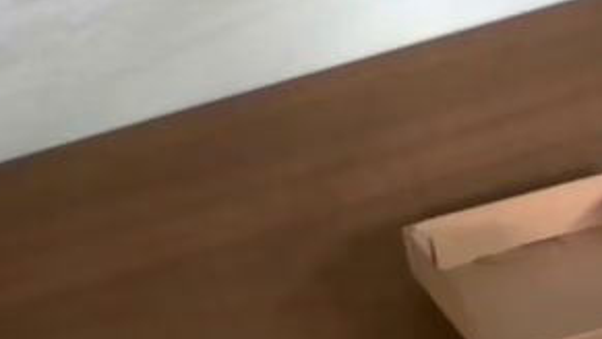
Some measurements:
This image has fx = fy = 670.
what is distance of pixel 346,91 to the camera 25.1 inches
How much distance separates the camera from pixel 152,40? 22.2 inches
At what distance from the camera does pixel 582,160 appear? 22.7 inches
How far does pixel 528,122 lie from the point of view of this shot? 23.6 inches
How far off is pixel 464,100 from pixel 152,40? 11.1 inches
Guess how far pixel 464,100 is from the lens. 24.4 inches
